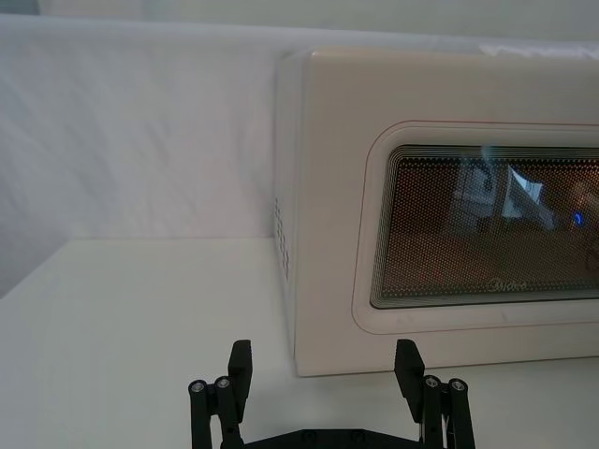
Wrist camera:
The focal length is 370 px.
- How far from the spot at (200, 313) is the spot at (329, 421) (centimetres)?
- 18.8 cm
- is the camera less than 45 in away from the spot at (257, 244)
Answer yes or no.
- yes
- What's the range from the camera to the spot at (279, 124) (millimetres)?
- 483 mm
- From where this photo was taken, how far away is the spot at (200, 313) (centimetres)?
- 41.1 cm
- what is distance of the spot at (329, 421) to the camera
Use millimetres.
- 293 mm
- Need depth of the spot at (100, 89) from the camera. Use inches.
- 18.5 in
